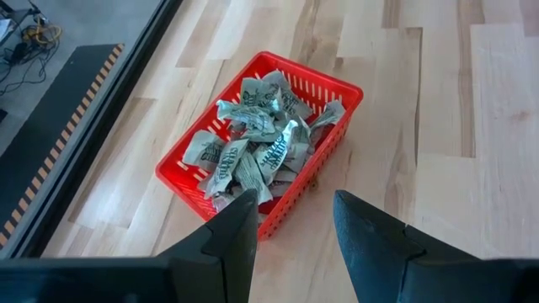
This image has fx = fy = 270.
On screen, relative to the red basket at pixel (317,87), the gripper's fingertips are lower.
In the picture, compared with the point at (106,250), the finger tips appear higher.
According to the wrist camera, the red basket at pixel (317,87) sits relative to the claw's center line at 0.028 m up.
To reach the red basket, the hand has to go right.
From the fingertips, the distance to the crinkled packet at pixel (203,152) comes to 0.145 m.
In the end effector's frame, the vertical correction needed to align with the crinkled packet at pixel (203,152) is 0.024 m down.
